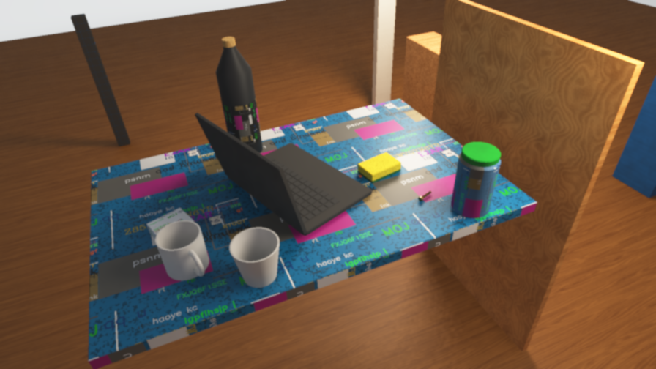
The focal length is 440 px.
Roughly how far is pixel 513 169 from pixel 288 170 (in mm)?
649

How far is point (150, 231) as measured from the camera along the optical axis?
0.946m

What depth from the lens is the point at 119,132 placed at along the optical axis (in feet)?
8.364

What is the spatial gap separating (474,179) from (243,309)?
0.523 meters

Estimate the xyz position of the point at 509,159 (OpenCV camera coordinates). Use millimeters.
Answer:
(522, -71, 1259)

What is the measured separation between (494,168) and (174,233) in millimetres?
656

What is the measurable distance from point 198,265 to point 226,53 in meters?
0.522

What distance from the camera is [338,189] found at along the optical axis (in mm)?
1043

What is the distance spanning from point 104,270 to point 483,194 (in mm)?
790

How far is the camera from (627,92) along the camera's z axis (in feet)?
2.931

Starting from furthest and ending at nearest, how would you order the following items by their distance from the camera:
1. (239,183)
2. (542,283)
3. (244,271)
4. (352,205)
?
(542,283) → (239,183) → (352,205) → (244,271)

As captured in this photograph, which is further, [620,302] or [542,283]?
[620,302]

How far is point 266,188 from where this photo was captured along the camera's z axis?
36.29 inches

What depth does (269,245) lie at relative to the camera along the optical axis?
849 mm

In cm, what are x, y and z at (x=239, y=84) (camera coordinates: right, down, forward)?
(-21.6, -24.4, 106.8)

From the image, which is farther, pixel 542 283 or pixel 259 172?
pixel 542 283

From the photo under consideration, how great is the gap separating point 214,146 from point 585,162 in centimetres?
87.1

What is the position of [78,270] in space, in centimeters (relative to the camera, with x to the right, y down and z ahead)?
(-103.0, 35.6, 180.7)

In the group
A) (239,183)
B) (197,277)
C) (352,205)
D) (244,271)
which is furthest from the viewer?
(239,183)

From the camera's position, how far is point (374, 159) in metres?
1.116

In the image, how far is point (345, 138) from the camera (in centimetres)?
125.5

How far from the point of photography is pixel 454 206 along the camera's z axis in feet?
3.187

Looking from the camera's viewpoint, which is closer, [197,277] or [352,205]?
[197,277]
